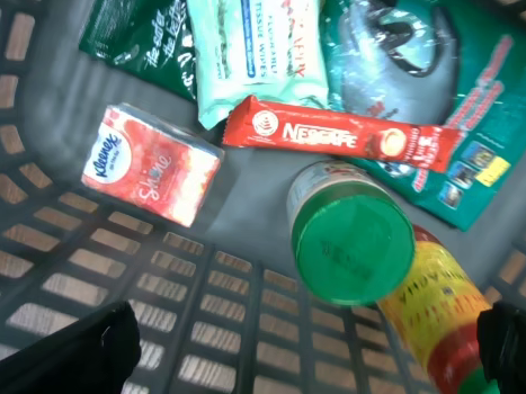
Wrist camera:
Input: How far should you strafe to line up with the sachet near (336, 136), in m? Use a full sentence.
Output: The sideways correction needed to align the end effector with the sachet near (336, 136) is 0.014 m to the right.
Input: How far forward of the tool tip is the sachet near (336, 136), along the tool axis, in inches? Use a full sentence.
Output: In the gripper's forward direction, the gap from the tips to the sachet near (336, 136) measures 5.9 in.
